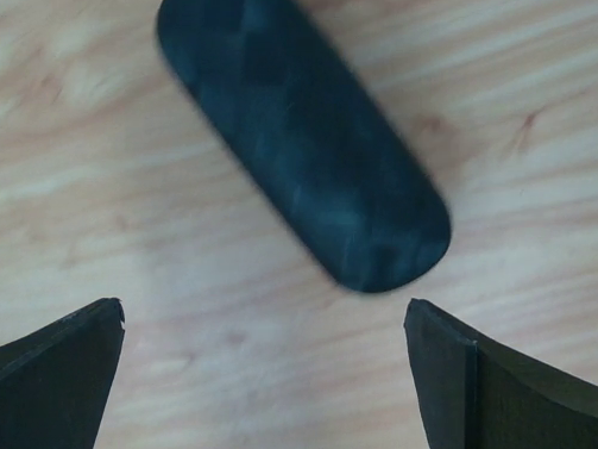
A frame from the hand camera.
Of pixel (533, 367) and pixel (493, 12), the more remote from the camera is pixel (493, 12).
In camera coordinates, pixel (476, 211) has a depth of 24 centimeters.
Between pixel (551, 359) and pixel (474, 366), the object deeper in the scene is pixel (551, 359).
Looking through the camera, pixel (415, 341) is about 14 centimeters away.
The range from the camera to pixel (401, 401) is 26 centimeters.
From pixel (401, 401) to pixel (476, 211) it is 10 centimeters.
